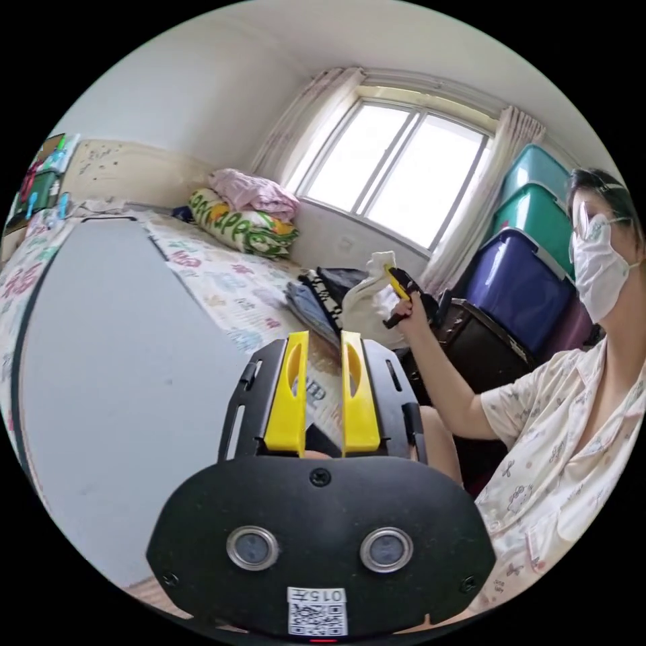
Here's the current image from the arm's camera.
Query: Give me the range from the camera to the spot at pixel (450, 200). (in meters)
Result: 1.600 m
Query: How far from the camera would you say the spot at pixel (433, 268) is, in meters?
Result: 1.468 m
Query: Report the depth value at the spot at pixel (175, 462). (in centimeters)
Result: 21.3 cm
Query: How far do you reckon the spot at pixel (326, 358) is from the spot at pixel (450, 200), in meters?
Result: 2.293 m
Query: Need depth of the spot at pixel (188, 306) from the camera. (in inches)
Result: 22.7 in
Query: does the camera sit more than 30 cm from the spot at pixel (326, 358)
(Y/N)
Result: Y
